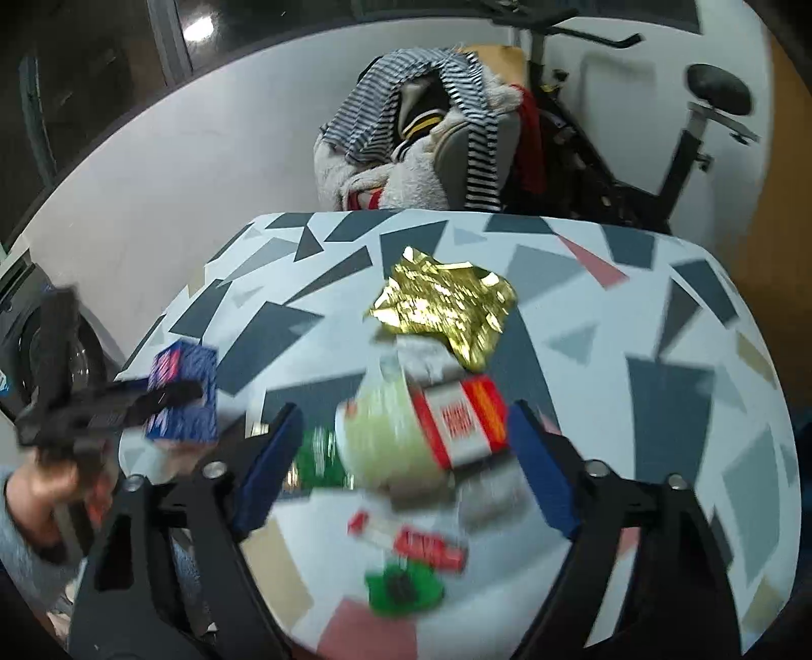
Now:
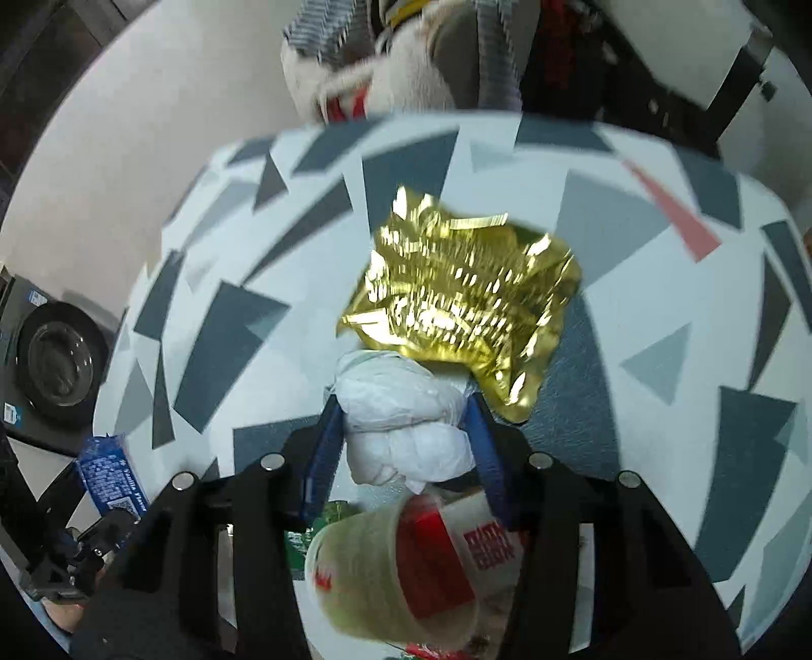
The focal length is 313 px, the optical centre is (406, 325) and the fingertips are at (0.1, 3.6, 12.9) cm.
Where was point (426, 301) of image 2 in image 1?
[420, 305]
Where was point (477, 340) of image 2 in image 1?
[450, 327]
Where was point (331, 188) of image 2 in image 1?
[356, 251]
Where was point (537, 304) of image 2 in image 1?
[487, 310]
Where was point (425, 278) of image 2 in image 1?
[420, 292]
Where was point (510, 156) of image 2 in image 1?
[480, 236]
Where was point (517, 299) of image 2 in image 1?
[475, 307]
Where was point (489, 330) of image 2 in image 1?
[457, 322]
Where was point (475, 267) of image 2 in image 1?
[450, 288]
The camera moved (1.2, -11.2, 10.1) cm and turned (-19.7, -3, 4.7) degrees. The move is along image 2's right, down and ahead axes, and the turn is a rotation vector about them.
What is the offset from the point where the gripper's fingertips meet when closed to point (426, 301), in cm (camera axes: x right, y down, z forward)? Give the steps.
In image 1: (420, 305)
Lens distortion: small
Without the rotation = (420, 305) rotated by (19.7, 3, -4.7) degrees = (432, 188)
Disparity in y = 188 - 301 = -113 px
Pixels from centre = 188 - 325 = -137 px
Depth = (focal length × move down - pixels from centre × move ahead) / disparity = (313 × (-11.2) - (-137) × 10.1) / (-113) = (-3505.6 - (-1383.7)) / (-113) = -2121.9 / (-113) = 18.8 cm
Right of the camera = (x - centre x) × depth / focal length = (426 - 406) × 18.8 / 313 = 1.2 cm
Down from the camera = (y - centre y) × depth / focal length = (301 - 325) × 18.8 / 313 = -1.4 cm
Offset = (right, down, depth) - fingertips = (1.2, -1.4, 18.8) - (0.1, 3.6, 12.9) = (1.1, -5.0, 5.9) cm
If I closed now, would that point be between the fingertips? no
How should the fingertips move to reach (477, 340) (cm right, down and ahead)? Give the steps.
In image 1: (450, 327)
Lens distortion: small
Without the rotation = (450, 327) rotated by (19.7, 3, -4.7) degrees = (466, 210)
Disparity in y = 210 - 340 = -130 px
Pixels from centre = 210 - 325 = -115 px
Depth = (focal length × move down - pixels from centre × move ahead) / disparity = (313 × (-11.2) - (-115) × 10.1) / (-130) = (-3505.6 - (-1161.5)) / (-130) = -2344.1 / (-130) = 18.0 cm
Right of the camera = (x - centre x) × depth / focal length = (477 - 406) × 18.0 / 313 = 4.1 cm
Down from the camera = (y - centre y) × depth / focal length = (340 - 325) × 18.0 / 313 = 0.9 cm
Offset = (right, down, depth) - fingertips = (4.1, 0.9, 18.0) - (0.1, 3.6, 12.9) = (4.0, -2.7, 5.1) cm
If I closed now, would that point be between the fingertips? no
